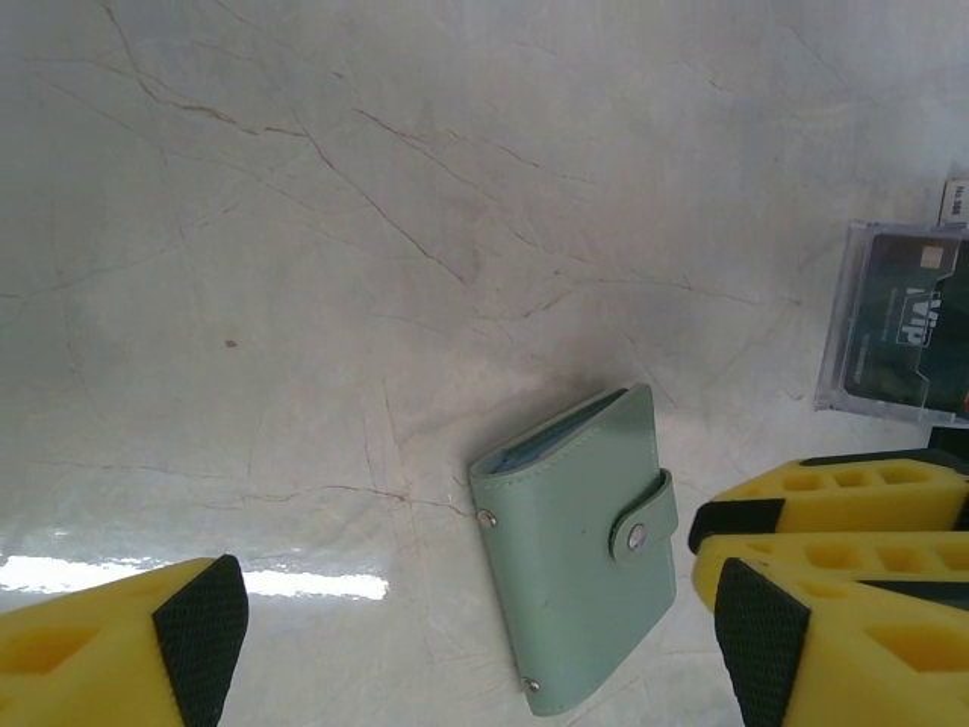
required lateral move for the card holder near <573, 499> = right
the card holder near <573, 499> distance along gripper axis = 8.9 cm
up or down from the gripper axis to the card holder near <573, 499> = down
